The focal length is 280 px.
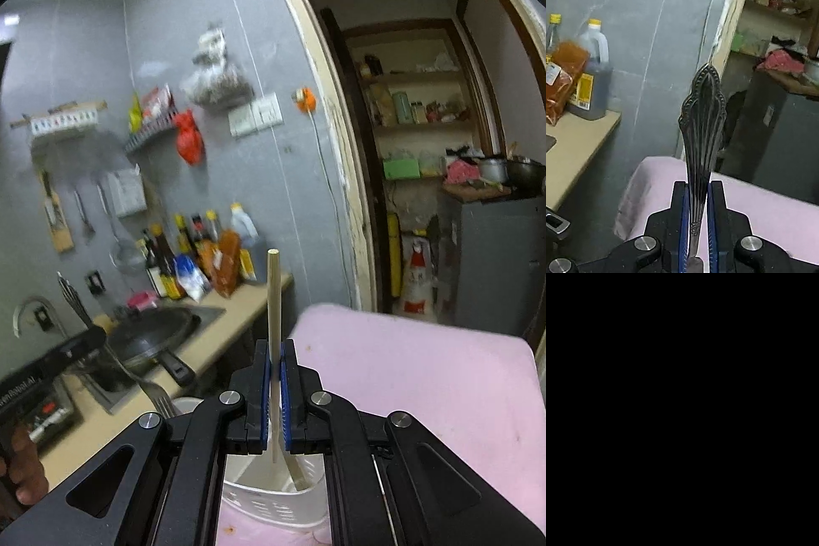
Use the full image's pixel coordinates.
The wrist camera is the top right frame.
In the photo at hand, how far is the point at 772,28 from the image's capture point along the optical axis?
1888 mm

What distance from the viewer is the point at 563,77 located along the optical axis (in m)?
0.613

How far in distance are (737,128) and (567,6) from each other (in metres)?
1.255

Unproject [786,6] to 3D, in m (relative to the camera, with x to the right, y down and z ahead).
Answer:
(0.772, -0.959, 1.772)

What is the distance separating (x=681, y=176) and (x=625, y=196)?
19.1 centimetres

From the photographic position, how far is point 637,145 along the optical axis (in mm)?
831

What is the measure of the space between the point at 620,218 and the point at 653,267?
65.2 centimetres

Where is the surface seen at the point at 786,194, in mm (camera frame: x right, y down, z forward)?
(535, 306, 1328)

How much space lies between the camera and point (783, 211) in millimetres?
533

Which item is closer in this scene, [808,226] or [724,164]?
[808,226]

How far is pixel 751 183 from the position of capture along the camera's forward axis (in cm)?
130.8

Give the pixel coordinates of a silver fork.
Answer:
(701, 127)

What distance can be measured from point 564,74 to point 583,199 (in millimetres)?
497

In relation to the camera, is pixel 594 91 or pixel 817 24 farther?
pixel 817 24

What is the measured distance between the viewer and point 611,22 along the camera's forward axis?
0.680 m

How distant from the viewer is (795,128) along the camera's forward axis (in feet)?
3.806

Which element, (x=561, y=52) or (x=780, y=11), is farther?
(x=780, y=11)

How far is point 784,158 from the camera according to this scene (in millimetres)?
1230
